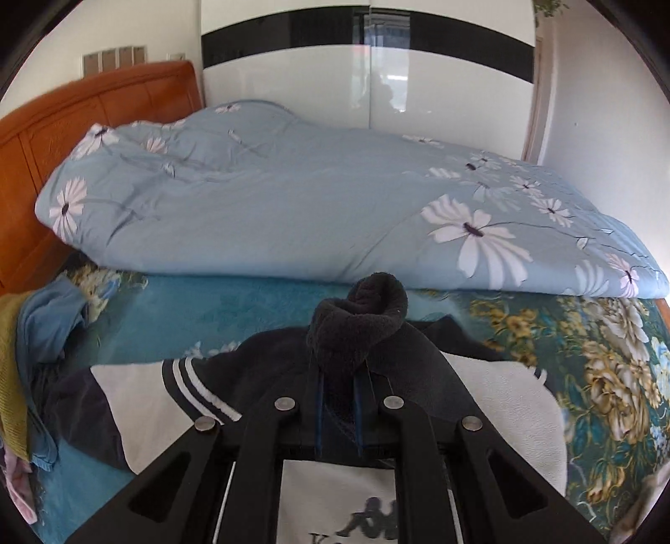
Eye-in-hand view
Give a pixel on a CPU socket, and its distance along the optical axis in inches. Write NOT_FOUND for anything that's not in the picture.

NOT_FOUND

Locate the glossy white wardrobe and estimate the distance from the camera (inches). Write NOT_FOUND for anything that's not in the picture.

(377, 75), 42.0 inches

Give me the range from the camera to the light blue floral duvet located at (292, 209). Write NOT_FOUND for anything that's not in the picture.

about 17.1 inches

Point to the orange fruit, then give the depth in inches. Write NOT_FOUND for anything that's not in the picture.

NOT_FOUND

